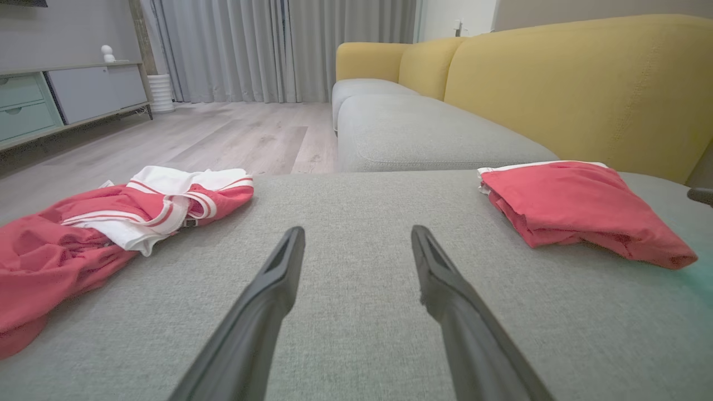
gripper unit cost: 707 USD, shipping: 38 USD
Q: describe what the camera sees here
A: A gripper's two dark fingers point over a grey cushioned surface with a crumpled red and white garment on the left and a folded red one on the right, with a yellow and grey sofa, a low cabinet and grey curtains behind.
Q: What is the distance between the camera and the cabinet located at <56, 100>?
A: 61.1 in
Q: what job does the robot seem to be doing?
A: It looks like it's folding clothes on the seat.
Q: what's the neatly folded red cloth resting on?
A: It's resting on the grey upholstered seat surface, on the right side.
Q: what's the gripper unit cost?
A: The gripper unit costs 707 USD.
